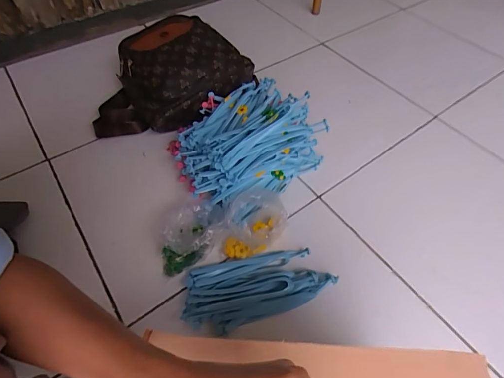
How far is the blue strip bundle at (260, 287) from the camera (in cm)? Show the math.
Endpoints: (182, 312), (337, 277)
Real size ~ 25.1 cm
Size in the image = sqrt((337 - 182)**2 + (312 - 277)**2) = 159 px
Focal length ~ 350 px
Depth = focal length * real size / size in the image = 350 * 25.1 / 159 = 55.3 cm
